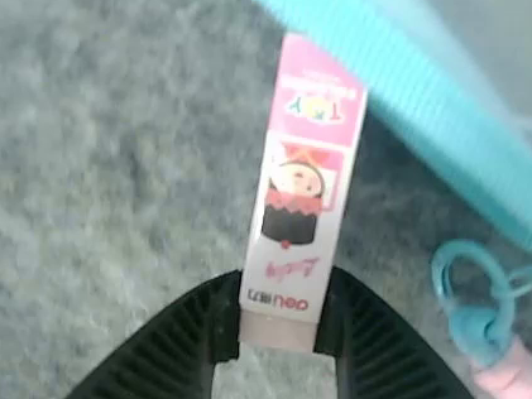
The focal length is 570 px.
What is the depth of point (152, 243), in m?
0.14
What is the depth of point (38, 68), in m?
0.13
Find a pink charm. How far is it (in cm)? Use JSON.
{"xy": [526, 398], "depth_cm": 13.5}
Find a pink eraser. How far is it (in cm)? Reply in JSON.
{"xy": [300, 200], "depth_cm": 10.6}
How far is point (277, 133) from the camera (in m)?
0.10
